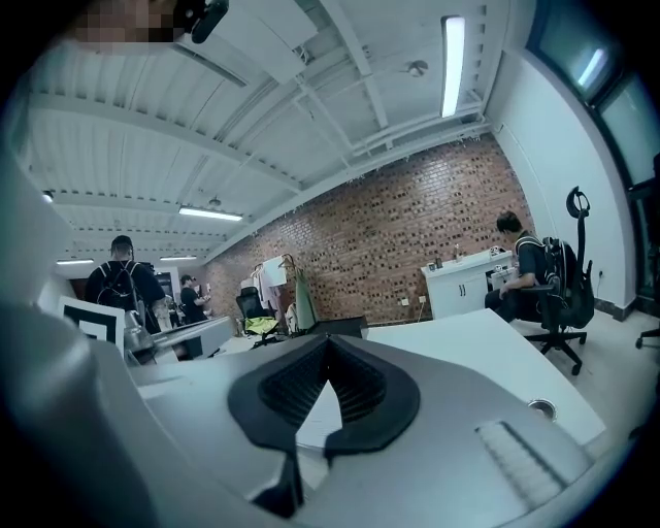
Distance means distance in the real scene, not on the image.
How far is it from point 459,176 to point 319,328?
2.454 metres

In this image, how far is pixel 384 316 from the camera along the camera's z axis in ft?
7.080

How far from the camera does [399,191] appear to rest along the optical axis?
6.535ft

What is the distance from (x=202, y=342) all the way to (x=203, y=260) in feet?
21.606

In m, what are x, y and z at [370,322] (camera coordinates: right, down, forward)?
(0.602, 0.972, 2.254)

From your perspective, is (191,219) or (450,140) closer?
(450,140)

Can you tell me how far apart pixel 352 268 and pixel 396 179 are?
1.466 meters

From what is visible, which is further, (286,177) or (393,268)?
(286,177)

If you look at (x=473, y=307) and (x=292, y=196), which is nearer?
(x=473, y=307)

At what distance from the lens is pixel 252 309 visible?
247.0 cm

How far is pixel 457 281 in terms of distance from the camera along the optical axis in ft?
4.452

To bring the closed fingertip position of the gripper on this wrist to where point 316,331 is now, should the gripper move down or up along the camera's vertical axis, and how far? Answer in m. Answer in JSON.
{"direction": "down", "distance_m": 0.257}

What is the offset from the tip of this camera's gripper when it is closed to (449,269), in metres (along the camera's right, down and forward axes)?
(1.221, 0.058, 1.279)

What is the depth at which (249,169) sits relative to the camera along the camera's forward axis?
1.818m

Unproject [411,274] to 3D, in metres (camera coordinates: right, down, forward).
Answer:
(1.090, 0.215, 1.967)

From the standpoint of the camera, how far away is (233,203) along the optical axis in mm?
2756

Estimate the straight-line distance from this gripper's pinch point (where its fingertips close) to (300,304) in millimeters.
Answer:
2271

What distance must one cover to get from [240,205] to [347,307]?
290.9cm

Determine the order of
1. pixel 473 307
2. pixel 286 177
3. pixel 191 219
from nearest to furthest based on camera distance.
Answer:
pixel 473 307 → pixel 286 177 → pixel 191 219

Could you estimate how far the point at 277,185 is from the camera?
8.639 ft

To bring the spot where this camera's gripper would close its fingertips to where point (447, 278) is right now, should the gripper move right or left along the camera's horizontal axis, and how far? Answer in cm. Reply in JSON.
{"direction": "right", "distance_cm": 121.9}

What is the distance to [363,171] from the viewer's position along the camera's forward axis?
218.8 centimetres

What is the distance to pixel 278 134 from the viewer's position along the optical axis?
1.595 metres

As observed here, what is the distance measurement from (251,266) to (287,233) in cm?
138.7

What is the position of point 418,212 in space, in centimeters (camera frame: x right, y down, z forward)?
(116.7, -62.0, 189.8)

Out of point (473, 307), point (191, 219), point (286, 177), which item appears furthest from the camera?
point (191, 219)

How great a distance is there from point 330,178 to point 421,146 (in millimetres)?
1489
